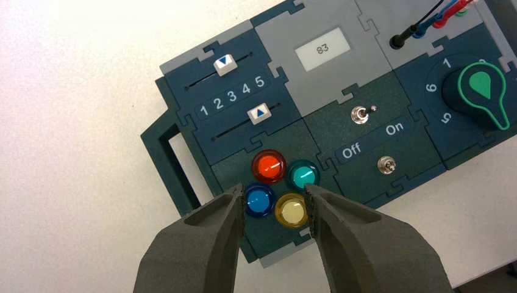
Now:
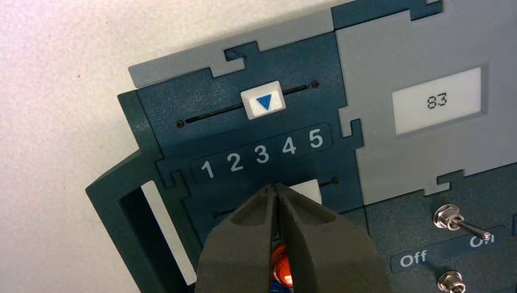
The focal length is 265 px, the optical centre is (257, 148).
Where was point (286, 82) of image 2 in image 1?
[236, 56]
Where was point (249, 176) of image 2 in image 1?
[227, 110]
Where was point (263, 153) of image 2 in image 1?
[232, 95]
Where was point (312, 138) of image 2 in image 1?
[257, 82]
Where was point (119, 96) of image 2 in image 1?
[156, 81]
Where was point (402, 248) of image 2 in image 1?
[340, 144]
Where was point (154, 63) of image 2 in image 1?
[171, 61]
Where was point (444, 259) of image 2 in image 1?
[374, 147]
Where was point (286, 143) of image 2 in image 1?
[243, 87]
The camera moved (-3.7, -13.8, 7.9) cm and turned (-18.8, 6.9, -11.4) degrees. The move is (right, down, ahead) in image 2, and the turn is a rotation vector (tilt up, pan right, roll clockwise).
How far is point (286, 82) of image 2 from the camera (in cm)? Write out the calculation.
In image 1: (236, 56)
Lens distortion: small
Without the rotation = (236, 56) rotated by (18.8, -6.9, 11.4) degrees = (229, -67)
Parallax in y = -67 − 82 = -149 px
Pixels from centre = -67 − 148 = -215 px
Depth = (focal length × move down − pixels from centre × move ahead) ÷ parallax = (265 × (-13.8) − (-215) × 7.9) ÷ (-149) = (-3657 − (-1698.5)) ÷ (-149) = -1958.5 ÷ (-149) = 13.1 cm
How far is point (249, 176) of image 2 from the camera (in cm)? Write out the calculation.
In image 1: (227, 110)
Lens distortion: small
Without the rotation = (227, 110) rotated by (18.8, -6.9, 11.4) degrees = (207, 2)
Parallax in y = 2 − 176 = -174 px
Pixels from centre = 2 − 148 = -146 px
Depth = (focal length × move down − pixels from centre × move ahead) ÷ parallax = (265 × (-13.8) − (-146) × 7.9) ÷ (-174) = (-3657 − (-1153.4)) ÷ (-174) = -2503.6 ÷ (-174) = 14.4 cm
